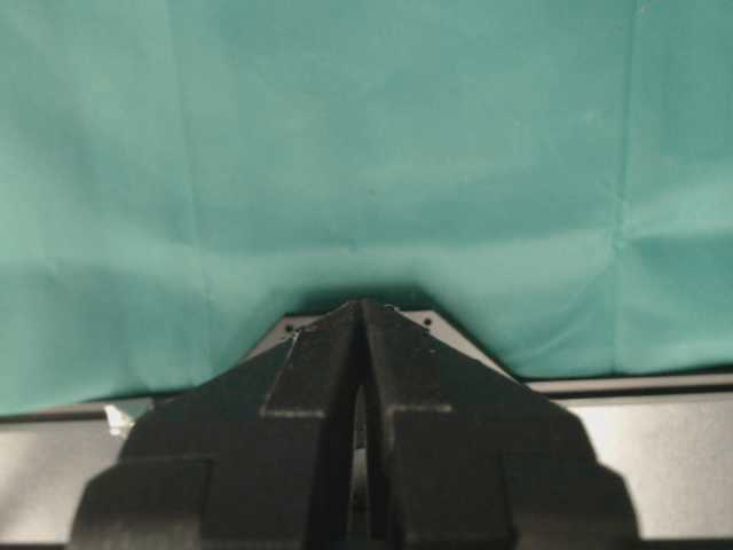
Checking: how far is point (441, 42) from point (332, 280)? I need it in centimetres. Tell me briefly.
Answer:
Straight-line distance, point (441, 42) to point (332, 280): 7.0 centimetres.
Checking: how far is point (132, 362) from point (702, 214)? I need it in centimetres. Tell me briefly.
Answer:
Straight-line distance, point (132, 362) to point (702, 214): 16.8 centimetres.
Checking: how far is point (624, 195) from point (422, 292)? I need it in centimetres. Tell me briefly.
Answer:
Straight-line distance, point (624, 195) to point (422, 292): 6.0 centimetres.
